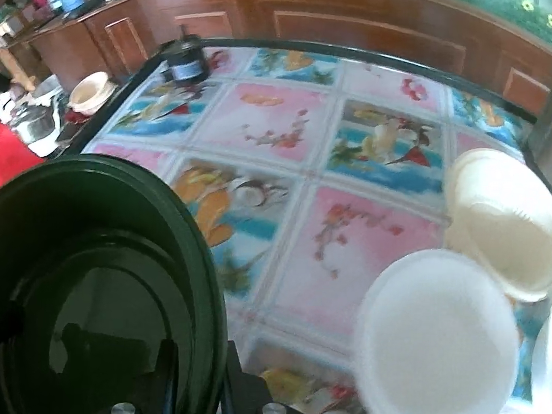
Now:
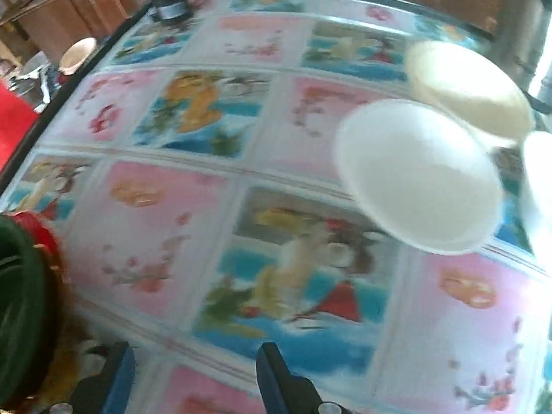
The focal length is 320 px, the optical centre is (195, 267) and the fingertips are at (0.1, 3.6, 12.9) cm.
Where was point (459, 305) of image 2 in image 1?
out of view
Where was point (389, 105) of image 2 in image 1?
[424, 259]
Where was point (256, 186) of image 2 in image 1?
[263, 340]
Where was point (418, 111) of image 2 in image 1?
[455, 270]
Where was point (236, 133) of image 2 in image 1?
[246, 262]
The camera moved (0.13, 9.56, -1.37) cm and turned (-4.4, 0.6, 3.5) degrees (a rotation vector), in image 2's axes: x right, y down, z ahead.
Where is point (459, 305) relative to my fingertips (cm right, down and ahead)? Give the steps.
Same point in image 1: out of view, so can't triangulate
Depth ~ 16.5 cm
Right of the camera ~ 18.5 cm
Down from the camera ~ 2.7 cm
From the fingertips = (right, down, depth) - fingertips = (18.5, 2.7, 16.5) - (0.1, 3.6, 12.9) = (18.4, -0.9, 3.6) cm
Between the fingers? no
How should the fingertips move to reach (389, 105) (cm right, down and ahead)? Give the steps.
Same point in image 1: (424, 259)
Lens distortion: too large to triangulate
Depth ~ 18.5 cm
Right of the camera ~ 14.6 cm
Down from the camera ~ -12.2 cm
From the fingertips = (right, down, depth) - fingertips = (14.6, -12.2, 18.5) - (0.1, 3.6, 12.9) = (14.5, -15.8, 5.6) cm
Between the fingers? no
